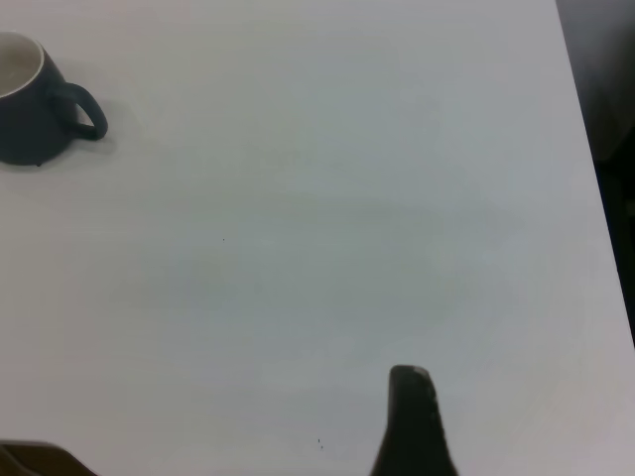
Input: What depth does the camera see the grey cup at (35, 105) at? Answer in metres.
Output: 0.491 metres
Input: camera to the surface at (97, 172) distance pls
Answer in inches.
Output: 21.9 inches
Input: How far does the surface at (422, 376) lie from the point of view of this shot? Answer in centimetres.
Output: 47.7 centimetres
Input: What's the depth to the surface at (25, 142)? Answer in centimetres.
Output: 52.0 centimetres
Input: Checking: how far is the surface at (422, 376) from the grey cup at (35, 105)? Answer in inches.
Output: 14.9 inches
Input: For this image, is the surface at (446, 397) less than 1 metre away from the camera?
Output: yes
